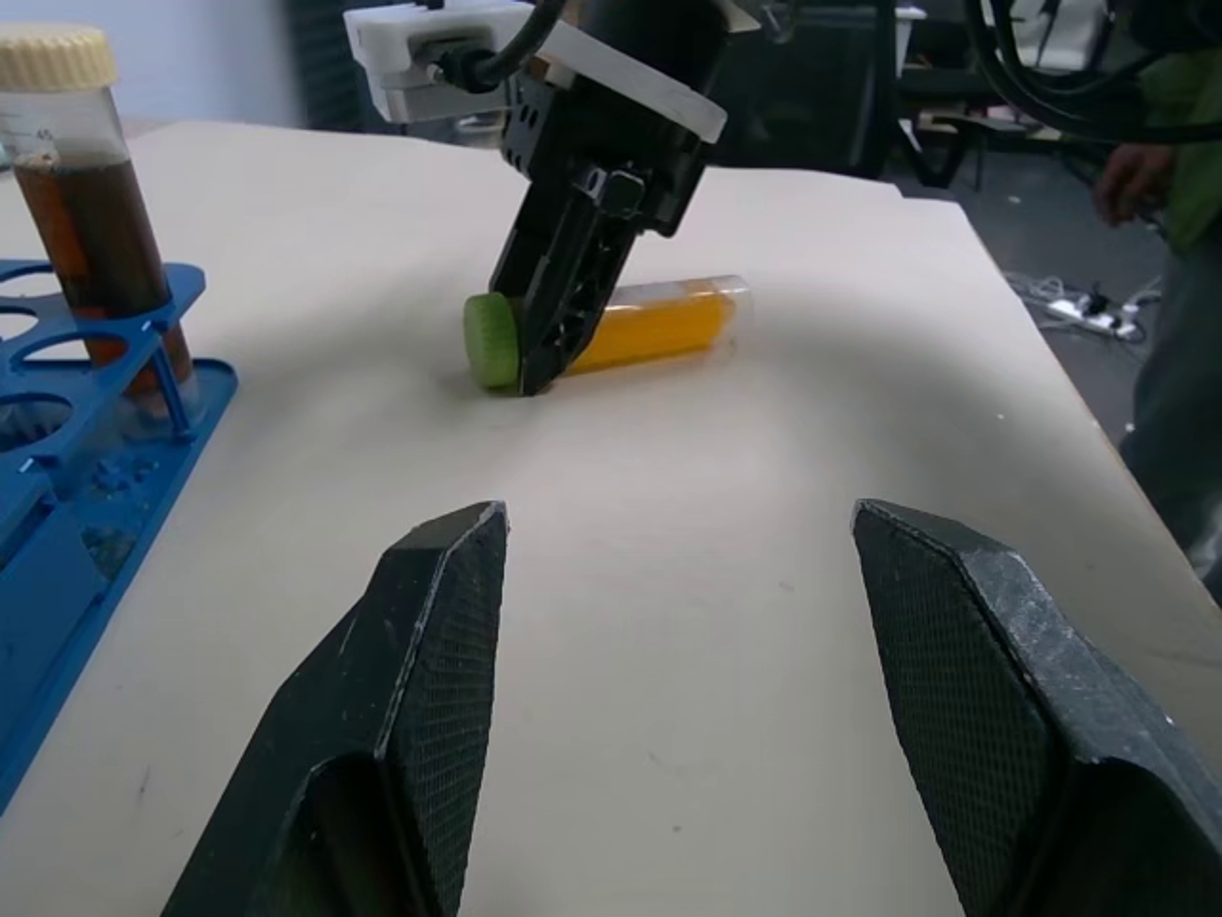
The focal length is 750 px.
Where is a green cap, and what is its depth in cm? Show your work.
Location: (491, 344)
Edge pixels: (488, 293), (495, 392)
Apparent span = √((495 − 488)² + (392 − 293)²) = 99 px
Physical span ≈ 3.5 cm
Distance from the camera = focal length × physical span / apparent span = 750 × 3.5 / 99 = 26.5 cm
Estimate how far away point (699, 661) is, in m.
0.177
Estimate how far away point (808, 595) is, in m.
0.196
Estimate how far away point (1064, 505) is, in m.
0.237
